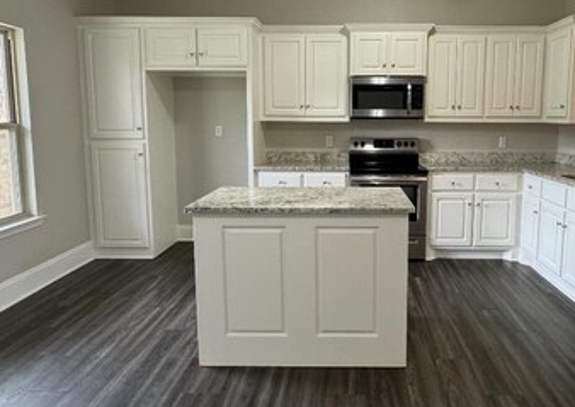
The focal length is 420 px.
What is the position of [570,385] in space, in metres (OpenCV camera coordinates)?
(1.54, 0.98, 2.12)

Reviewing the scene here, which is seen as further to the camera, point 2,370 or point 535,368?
point 2,370

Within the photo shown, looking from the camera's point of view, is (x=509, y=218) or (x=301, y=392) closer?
(x=301, y=392)

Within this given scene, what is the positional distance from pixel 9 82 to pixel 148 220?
5.39 feet

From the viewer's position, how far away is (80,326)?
10.5ft

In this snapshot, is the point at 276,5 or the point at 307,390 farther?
the point at 276,5

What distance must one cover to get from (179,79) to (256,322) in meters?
3.24

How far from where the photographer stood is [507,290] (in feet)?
11.0

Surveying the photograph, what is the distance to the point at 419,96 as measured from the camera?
13.4 feet

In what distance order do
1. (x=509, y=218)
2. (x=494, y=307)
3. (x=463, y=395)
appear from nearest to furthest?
(x=463, y=395), (x=494, y=307), (x=509, y=218)

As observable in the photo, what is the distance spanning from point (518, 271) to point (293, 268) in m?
2.56

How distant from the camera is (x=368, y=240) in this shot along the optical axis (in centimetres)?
228

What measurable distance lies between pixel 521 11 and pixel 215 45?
3342 millimetres

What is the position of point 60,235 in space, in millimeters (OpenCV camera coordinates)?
(-1983, 262, 4168)

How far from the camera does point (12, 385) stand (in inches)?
100

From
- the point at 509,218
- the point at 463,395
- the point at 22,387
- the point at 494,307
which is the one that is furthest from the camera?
the point at 509,218

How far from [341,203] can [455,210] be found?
2.17 meters

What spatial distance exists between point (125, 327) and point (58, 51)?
2574mm

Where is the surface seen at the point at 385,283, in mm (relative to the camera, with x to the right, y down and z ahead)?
(573, 438, 2316)

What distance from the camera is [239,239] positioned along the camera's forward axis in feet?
7.91

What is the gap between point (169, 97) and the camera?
4737 mm

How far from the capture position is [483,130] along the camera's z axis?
4.40 meters

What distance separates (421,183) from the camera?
3.97 metres
